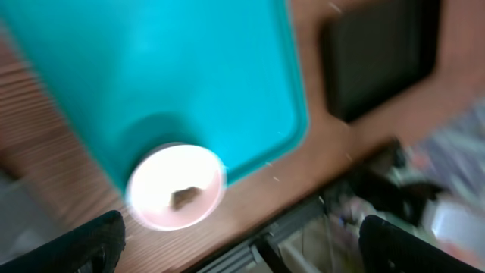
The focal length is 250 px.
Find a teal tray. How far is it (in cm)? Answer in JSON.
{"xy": [165, 71], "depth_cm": 30.5}
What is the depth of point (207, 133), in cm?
35.5
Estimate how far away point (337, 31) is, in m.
0.401
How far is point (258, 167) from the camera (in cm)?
41.0
